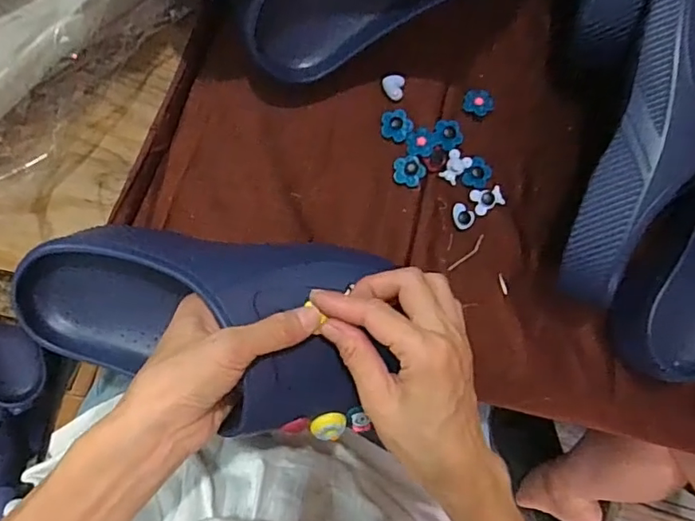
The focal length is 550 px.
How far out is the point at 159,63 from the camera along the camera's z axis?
0.42 m

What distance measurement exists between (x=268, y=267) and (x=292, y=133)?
135 millimetres

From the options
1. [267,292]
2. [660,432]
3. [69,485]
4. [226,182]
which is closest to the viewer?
[69,485]

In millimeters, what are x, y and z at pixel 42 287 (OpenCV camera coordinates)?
(-197, 17, 356)

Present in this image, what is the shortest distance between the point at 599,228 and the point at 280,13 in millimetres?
268

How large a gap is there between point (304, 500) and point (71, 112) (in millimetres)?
335

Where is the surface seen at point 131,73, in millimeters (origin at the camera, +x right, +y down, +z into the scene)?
(-163, -141, 417)

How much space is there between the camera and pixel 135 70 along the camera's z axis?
0.42 metres

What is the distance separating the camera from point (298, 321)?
0.32 metres

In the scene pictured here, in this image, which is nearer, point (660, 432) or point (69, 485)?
point (69, 485)

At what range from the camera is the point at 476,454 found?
0.30 meters

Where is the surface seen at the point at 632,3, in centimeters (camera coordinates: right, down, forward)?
(20.3, -18.3, 39.3)

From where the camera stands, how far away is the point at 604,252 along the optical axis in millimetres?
379

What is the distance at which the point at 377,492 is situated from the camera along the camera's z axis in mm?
487

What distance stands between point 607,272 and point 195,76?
0.34 metres

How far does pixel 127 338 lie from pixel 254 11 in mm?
238

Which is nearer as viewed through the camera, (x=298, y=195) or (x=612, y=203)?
(x=612, y=203)

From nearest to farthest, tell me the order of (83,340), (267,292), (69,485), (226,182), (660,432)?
(69,485) < (267,292) < (83,340) < (226,182) < (660,432)

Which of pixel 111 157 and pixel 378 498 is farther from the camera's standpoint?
pixel 378 498

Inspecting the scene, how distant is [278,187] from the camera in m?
0.43

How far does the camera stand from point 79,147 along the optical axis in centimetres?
40.5

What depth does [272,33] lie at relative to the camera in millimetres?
390

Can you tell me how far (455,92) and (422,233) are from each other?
0.12 meters
